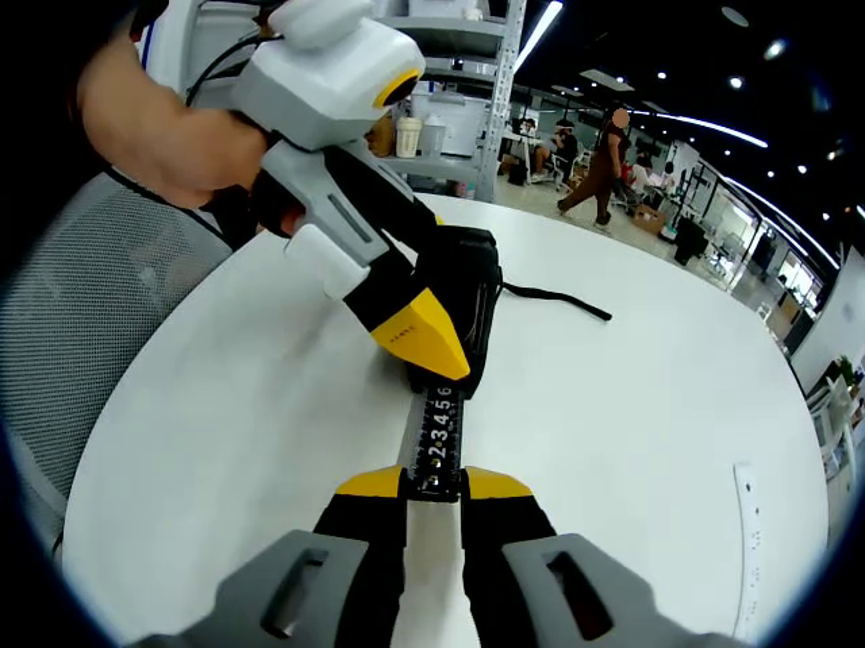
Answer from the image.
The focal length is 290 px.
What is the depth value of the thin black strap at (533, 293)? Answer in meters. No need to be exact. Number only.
0.26
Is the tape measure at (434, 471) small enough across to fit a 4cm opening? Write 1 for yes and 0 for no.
1
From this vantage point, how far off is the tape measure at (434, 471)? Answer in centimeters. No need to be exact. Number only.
12
